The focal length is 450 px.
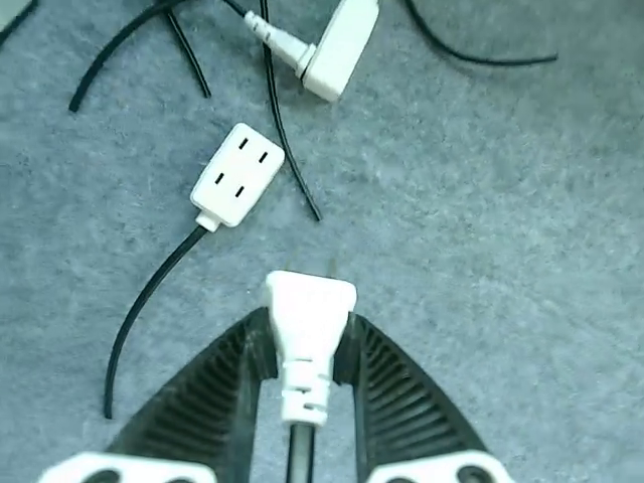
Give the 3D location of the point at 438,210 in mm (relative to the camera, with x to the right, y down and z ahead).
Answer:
(61, -18, 265)

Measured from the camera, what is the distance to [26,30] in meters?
0.232

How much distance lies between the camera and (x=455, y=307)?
0.270 metres

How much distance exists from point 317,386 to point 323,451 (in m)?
0.178

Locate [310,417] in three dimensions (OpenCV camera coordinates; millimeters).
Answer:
(-6, 41, 106)

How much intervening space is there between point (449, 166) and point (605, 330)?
14.2cm

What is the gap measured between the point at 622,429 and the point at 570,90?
0.215 m

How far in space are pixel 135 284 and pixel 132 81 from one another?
108 millimetres

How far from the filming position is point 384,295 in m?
0.264

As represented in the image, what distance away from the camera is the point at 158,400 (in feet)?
0.296

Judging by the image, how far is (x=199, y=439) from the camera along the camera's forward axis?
83mm

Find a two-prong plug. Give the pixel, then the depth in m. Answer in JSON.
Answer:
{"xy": [310, 294], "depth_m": 0.126}

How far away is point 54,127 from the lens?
23.7 cm

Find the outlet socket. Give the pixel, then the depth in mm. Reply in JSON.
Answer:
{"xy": [236, 174], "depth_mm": 228}

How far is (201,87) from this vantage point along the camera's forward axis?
243mm

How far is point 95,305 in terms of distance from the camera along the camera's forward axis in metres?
0.245
